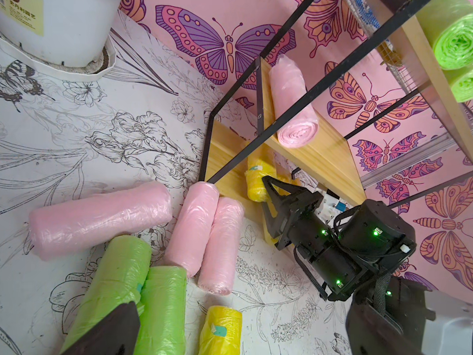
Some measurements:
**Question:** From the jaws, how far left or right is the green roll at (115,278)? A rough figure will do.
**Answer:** 13 cm left.

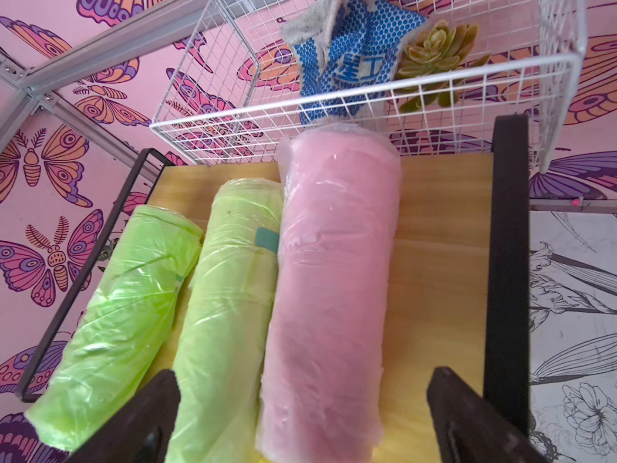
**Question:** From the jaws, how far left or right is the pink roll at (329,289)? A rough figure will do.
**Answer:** 1 cm right.

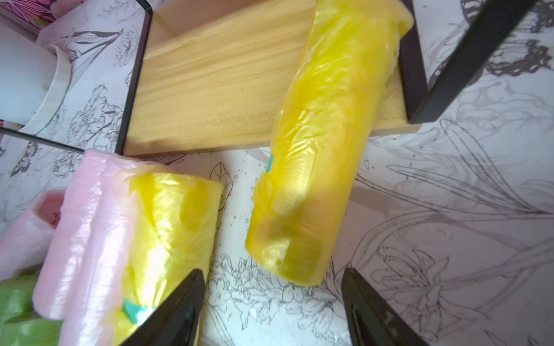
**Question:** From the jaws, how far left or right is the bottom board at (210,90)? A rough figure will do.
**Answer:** 6 cm left.

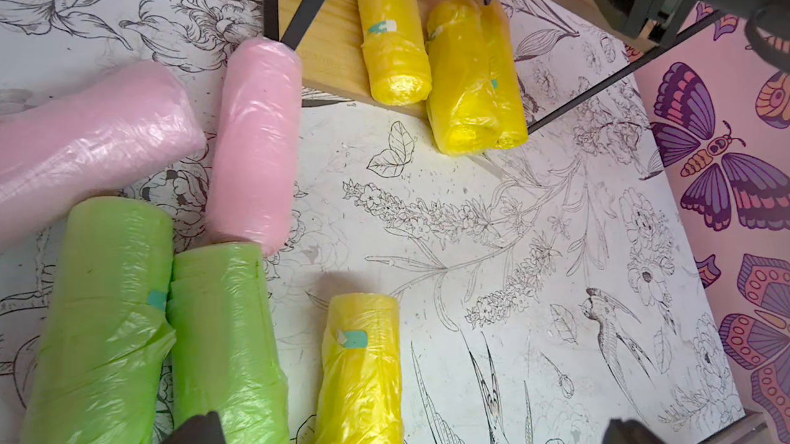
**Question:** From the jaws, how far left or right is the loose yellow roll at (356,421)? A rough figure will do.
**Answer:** 4 cm left.

